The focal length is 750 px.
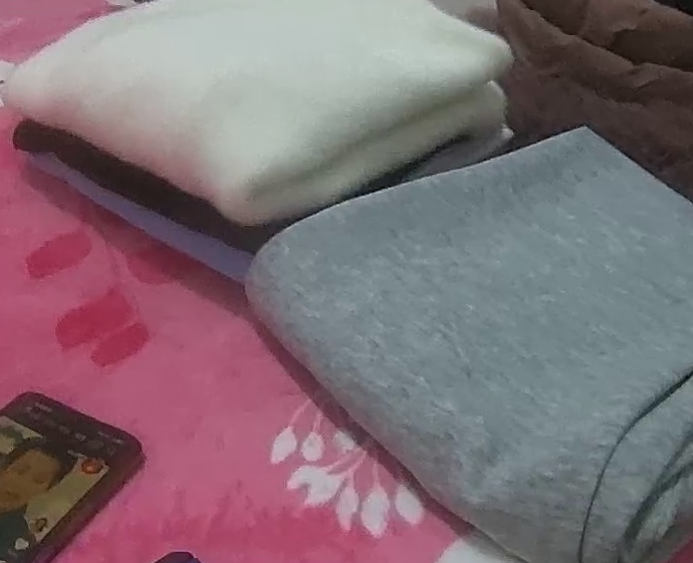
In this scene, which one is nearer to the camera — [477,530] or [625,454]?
[625,454]

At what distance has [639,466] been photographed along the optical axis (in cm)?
23.0

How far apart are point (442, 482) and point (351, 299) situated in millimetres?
98

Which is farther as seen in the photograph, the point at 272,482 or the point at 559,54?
the point at 559,54

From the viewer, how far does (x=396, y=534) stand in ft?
0.911

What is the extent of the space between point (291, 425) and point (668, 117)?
315mm

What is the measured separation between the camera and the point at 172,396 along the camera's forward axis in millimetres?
339

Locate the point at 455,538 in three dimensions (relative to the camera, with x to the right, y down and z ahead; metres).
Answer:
(0.041, 0.099, 0.276)

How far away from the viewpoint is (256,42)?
41.2cm

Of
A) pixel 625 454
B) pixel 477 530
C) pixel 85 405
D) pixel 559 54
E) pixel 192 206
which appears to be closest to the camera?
pixel 625 454

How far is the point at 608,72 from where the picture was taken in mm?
482

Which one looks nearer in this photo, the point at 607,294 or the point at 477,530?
the point at 477,530

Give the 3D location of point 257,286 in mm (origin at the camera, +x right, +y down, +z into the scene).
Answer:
(-42, 2, 358)

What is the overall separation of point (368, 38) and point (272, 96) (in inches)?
3.48

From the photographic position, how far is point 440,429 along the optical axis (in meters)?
0.279

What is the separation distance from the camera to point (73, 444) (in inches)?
11.80

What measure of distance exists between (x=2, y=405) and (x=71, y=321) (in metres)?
0.072

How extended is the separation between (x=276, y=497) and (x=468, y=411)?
83 millimetres

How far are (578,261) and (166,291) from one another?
0.730 feet

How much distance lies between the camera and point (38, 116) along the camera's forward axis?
18.51 inches

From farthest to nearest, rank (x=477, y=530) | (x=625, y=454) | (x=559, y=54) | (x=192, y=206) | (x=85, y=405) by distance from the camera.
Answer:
1. (x=559, y=54)
2. (x=192, y=206)
3. (x=85, y=405)
4. (x=477, y=530)
5. (x=625, y=454)

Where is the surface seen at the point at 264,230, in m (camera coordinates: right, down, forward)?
(-0.040, -0.026, 0.371)

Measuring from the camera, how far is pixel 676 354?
0.898ft
